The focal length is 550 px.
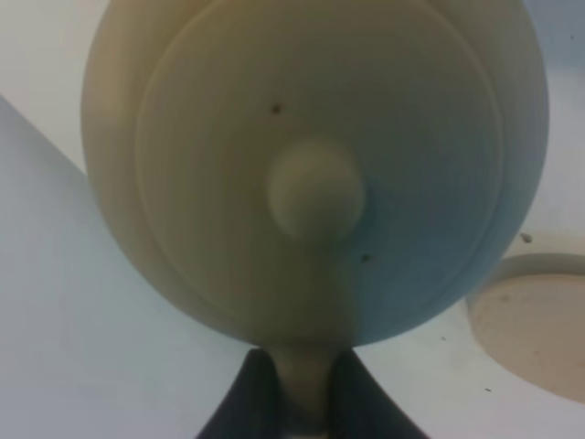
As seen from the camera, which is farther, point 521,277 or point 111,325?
point 111,325

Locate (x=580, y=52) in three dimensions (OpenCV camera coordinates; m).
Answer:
(0.092, -0.052, 0.179)

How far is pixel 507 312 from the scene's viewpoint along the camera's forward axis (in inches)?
11.10

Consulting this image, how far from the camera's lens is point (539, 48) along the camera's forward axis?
180 millimetres

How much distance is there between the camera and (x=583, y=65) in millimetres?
181

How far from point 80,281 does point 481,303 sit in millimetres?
244

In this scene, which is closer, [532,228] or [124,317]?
[532,228]

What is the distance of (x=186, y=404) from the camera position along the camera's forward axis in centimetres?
44.7

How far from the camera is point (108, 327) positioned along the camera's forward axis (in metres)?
0.38

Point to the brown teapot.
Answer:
[315, 164]

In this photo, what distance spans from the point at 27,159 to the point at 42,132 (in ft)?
0.06

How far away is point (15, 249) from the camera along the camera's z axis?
33.5 cm

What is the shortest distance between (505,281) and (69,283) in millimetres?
260

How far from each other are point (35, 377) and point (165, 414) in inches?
4.44

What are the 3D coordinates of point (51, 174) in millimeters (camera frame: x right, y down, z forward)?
(-142, -25, 331)

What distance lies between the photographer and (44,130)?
32.2cm

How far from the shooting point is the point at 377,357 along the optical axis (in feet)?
1.22
